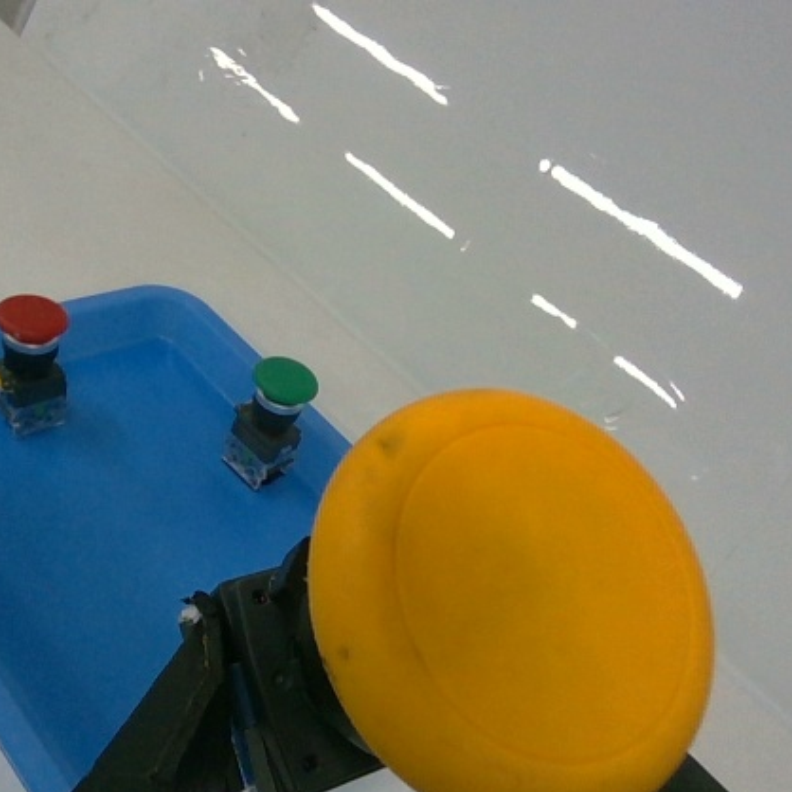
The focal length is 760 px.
**Question:** Of the yellow button at pixel (510, 607) and the green button at pixel (283, 379), is the yellow button at pixel (510, 607) the one that isn't nearer the camera?
**Answer:** no

**Question:** Which side, right or left, should the arm veer to avoid clipping the shallow blue tray at pixel (48, 550)?
**Answer:** right

**Question:** If this photo were mirrored left-to-right, would the green button at pixel (283, 379) then appear to the right of the red button at pixel (35, 321)?
**Answer:** no

**Question:** Tap the green button at pixel (283, 379) on its side farthest from the yellow button at pixel (510, 607). Does it scoot left or right as the camera sees it?
**Answer:** right

**Question:** If this photo were rotated 90 degrees clockwise, would the yellow button at pixel (510, 607) be below or above the red button at pixel (35, 321)?
**Answer:** below

**Question:** Pulling the shallow blue tray at pixel (48, 550) to centre it in the picture: is the trailing edge its left or right side?
**Answer:** left

